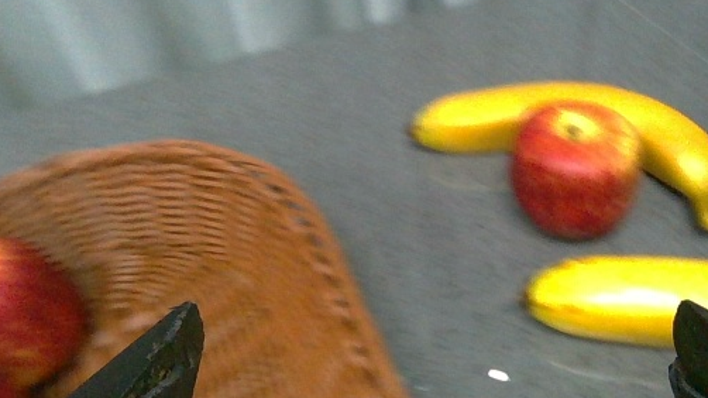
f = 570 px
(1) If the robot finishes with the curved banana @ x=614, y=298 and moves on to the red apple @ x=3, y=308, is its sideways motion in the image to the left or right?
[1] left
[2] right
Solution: 1
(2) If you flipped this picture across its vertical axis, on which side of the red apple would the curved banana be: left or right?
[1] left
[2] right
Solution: 1
